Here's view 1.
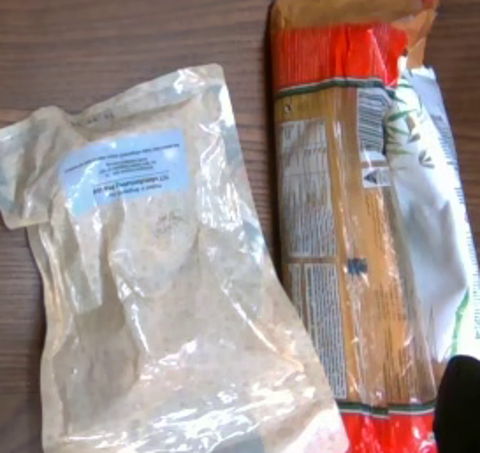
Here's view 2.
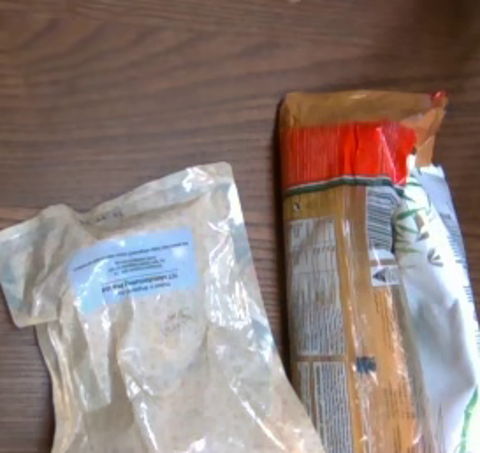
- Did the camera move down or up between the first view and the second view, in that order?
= up
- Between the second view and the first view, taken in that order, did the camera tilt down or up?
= down
